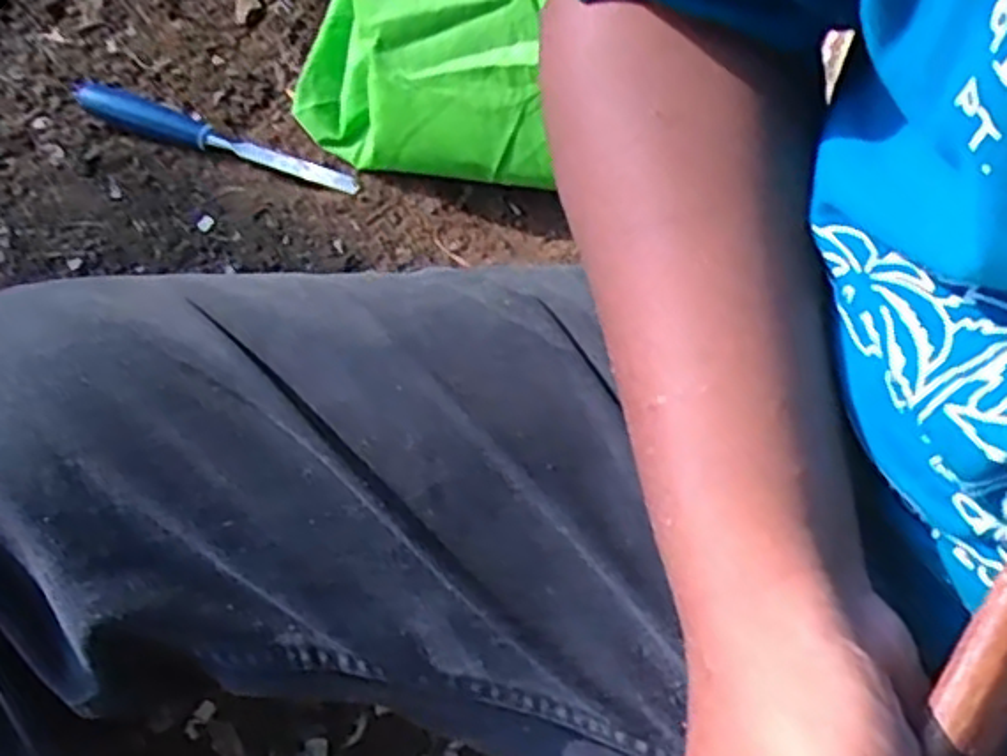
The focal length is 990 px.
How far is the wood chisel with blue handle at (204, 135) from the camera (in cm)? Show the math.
Edge pixels: (75, 88), (354, 194)
True size ≈ 21.2 cm
Size in pixels = √((354 − 75)² + (194 − 88)²) = 298 px
Depth = focal length × true size ÷ size in pixels = 990 × 21.2 ÷ 298 = 70.4 cm
